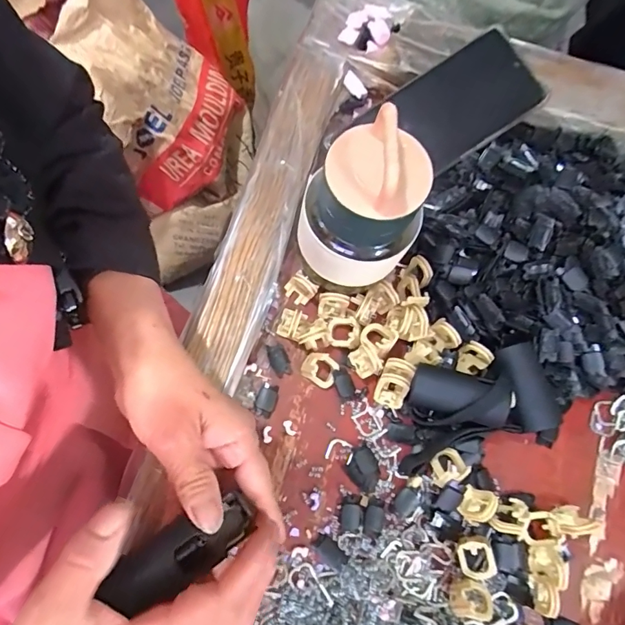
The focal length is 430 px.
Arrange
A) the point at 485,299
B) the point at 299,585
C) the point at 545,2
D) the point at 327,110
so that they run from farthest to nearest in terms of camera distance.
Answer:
the point at 545,2 → the point at 327,110 → the point at 485,299 → the point at 299,585

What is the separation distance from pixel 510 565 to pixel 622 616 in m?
0.09

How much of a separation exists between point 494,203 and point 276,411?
0.23m

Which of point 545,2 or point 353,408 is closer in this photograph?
point 353,408

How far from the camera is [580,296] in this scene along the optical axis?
0.33 metres

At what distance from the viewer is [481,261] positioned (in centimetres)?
33.4

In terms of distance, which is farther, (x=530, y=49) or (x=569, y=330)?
(x=530, y=49)

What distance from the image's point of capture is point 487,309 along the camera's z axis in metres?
0.32

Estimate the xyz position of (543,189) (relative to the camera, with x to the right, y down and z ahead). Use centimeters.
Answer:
(17.2, -9.1, 34.1)

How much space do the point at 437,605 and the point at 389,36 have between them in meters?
0.45

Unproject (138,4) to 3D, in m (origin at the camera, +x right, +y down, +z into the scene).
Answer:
(-0.272, -0.477, 0.685)

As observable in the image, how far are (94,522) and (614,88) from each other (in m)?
0.47

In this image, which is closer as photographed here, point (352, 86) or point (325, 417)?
point (325, 417)

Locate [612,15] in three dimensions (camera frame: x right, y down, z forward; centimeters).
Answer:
(36.4, -36.0, 57.5)

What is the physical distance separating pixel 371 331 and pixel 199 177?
61.4 centimetres

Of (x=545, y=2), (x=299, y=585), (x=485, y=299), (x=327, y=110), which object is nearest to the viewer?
(x=299, y=585)

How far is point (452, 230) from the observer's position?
13.45 inches

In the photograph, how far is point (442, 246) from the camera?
0.34 m

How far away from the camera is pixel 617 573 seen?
302 millimetres

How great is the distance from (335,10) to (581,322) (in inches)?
13.15

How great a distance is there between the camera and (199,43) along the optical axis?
2.760 ft

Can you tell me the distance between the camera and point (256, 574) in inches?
7.74

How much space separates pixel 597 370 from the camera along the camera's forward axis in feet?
1.08
